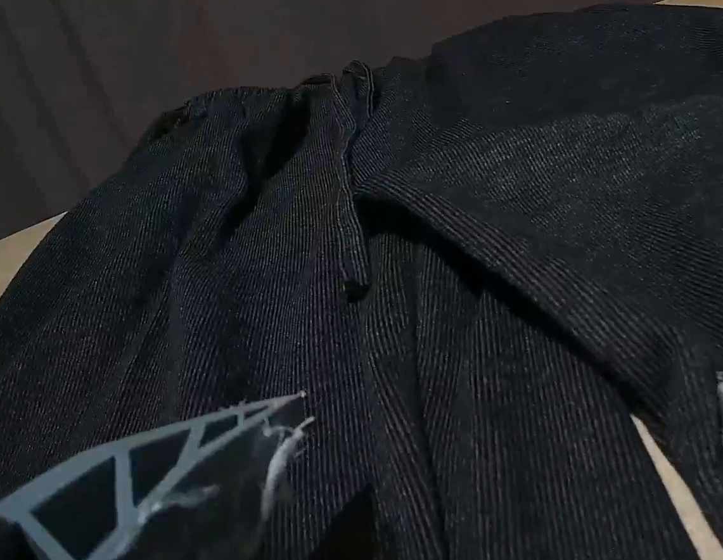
> Depth to the legs near <715, 559>, please. Give it in cm.
9.8 centimetres
> Depth to the spot at pixel <366, 201>, please. Give it in cm.
24.6 centimetres
> Depth to the spot at pixel <425, 7>, please. Give it in cm.
103.2 centimetres
> Depth to the spot at pixel <621, 146>, please. Give it in cm.
20.7 centimetres
